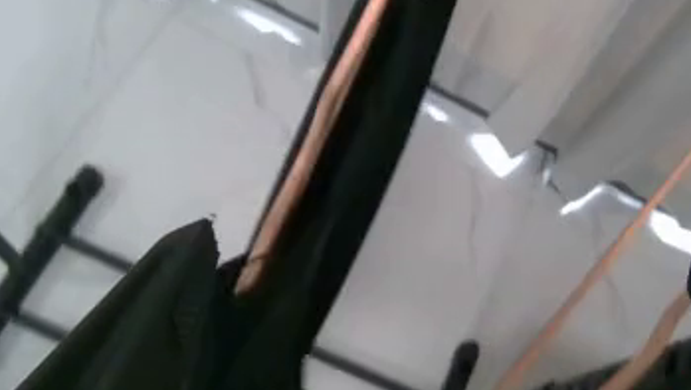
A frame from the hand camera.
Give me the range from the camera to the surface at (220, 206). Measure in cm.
117.4
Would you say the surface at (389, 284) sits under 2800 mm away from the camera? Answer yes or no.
yes
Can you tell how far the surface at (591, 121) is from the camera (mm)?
1147
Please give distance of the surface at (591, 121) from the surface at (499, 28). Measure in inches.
9.3
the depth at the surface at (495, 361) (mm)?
1129
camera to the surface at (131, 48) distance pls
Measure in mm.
1279
